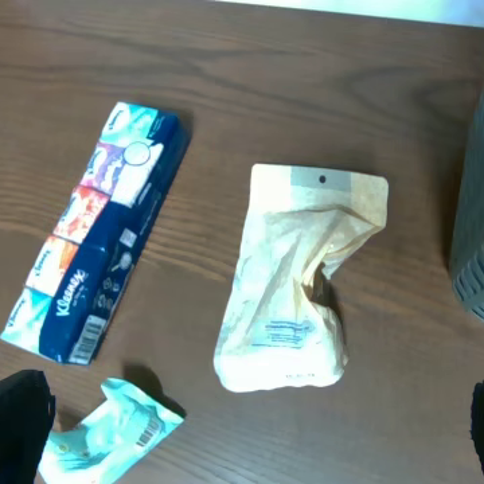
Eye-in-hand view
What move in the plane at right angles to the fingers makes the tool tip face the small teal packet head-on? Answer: Left 12.9 cm / down 24.1 cm.
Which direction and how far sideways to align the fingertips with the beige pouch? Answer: Right 3.1 cm.
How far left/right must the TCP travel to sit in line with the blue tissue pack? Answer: Left 15.4 cm.
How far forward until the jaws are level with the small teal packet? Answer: Around 20.4 cm.
